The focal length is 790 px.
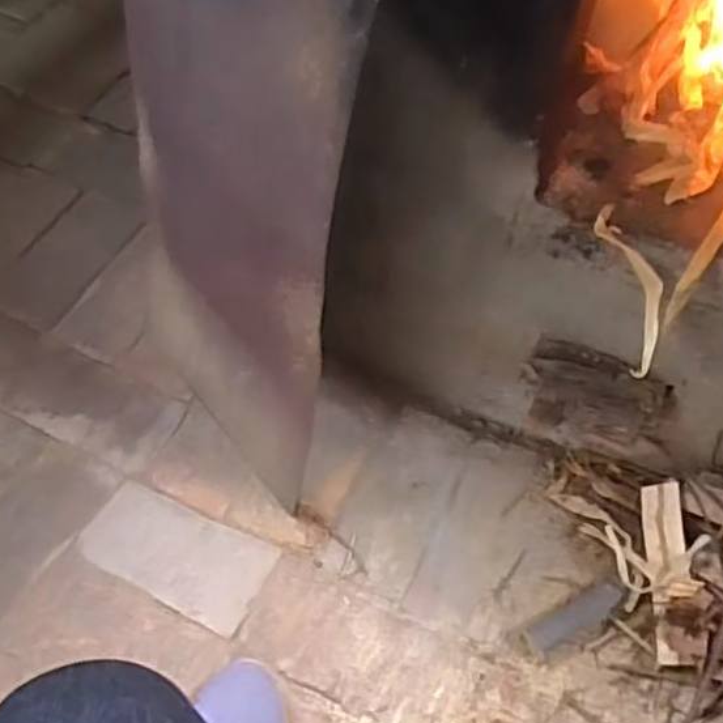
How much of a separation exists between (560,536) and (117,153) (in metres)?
0.871

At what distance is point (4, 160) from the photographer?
3.919 ft

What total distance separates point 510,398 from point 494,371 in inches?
1.65

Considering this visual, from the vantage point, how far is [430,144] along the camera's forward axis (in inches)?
26.73

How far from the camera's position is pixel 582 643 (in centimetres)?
80.5

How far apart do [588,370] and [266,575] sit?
1.325ft

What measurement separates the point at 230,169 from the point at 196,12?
13.1 cm

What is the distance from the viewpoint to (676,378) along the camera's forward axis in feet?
2.551

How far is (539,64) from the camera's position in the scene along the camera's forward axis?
58.1 cm

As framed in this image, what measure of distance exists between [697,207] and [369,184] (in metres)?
0.289

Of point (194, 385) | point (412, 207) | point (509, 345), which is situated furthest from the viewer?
point (194, 385)

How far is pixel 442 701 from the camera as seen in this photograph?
78.3 centimetres

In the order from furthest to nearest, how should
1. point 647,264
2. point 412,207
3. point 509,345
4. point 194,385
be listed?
point 194,385
point 509,345
point 412,207
point 647,264

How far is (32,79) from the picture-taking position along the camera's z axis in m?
1.282

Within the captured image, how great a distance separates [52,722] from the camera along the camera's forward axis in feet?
0.979

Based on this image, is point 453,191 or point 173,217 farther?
point 173,217

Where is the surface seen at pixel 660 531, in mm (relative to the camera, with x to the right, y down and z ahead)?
(302, 171, 807)

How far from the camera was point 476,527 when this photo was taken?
2.877 feet

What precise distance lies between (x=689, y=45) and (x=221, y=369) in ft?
1.915

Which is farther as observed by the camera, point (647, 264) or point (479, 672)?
point (479, 672)

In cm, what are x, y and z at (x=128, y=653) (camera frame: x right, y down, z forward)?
(-23.3, 29.1, 79.3)

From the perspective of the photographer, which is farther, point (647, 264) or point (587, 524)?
point (587, 524)

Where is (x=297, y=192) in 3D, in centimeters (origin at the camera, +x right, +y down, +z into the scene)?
(-4.9, -12.9, 59.6)
